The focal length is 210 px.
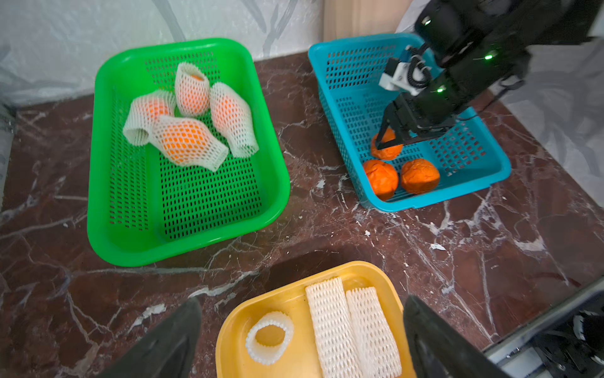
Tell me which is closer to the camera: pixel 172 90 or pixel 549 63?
pixel 172 90

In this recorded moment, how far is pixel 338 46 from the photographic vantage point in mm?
439

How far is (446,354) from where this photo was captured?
6.6 centimetres

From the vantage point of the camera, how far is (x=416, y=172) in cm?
38.3

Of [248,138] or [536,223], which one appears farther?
[536,223]

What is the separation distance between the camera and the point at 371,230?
0.395 m

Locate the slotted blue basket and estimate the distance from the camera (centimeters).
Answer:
[424, 201], 31.0 centimeters

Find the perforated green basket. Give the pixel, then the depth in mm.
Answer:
(100, 195), 284 mm

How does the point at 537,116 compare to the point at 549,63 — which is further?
the point at 537,116

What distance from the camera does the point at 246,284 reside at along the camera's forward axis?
34.1cm

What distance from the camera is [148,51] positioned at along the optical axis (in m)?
0.394

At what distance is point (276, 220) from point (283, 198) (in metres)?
0.096

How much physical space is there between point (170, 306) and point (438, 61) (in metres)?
0.512

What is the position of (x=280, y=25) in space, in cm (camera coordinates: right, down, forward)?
(-5.3, -39.5, 55.1)

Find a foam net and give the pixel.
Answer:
(250,340)

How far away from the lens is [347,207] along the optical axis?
41.0 cm

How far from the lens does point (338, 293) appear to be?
12.57 inches

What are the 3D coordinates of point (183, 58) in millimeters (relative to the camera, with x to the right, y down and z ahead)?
(-230, -239, 415)

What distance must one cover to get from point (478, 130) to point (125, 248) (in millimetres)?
580

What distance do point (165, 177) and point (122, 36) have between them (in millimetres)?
311
